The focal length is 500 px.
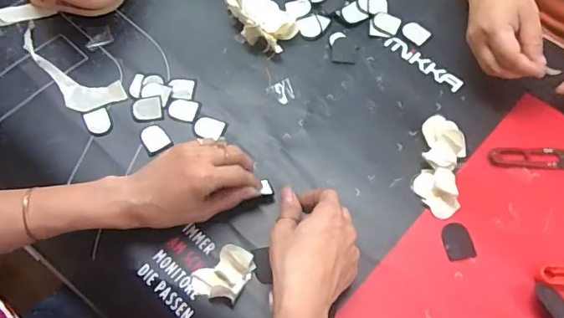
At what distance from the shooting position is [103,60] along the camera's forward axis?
57.4 centimetres

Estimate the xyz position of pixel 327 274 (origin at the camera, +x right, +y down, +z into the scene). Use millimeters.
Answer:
(36, 91, 398)

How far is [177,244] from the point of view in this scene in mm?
480

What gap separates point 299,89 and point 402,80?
0.119 metres

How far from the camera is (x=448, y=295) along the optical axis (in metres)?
0.462

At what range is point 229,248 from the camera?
46.7cm

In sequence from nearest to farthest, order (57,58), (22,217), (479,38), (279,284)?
(279,284) < (22,217) < (479,38) < (57,58)

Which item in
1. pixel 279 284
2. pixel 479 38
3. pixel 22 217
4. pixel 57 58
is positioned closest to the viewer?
pixel 279 284

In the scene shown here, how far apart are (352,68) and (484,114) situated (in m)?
0.153

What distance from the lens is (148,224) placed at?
1.502 ft

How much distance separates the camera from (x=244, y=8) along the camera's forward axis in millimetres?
582

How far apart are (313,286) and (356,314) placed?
86 mm

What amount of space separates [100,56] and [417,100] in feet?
1.189

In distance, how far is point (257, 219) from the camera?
500 millimetres

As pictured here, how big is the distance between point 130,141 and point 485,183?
0.368 meters

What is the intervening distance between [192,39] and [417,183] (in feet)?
1.009

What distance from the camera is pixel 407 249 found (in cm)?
48.0

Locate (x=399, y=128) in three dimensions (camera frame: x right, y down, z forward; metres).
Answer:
(0.126, -0.033, 0.541)

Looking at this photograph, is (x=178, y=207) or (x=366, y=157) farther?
(x=366, y=157)

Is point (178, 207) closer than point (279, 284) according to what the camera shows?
No

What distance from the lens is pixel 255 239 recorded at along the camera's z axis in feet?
1.633

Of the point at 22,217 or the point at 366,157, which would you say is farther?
the point at 366,157

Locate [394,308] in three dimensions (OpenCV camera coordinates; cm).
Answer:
(10.2, 13.6, 45.8)
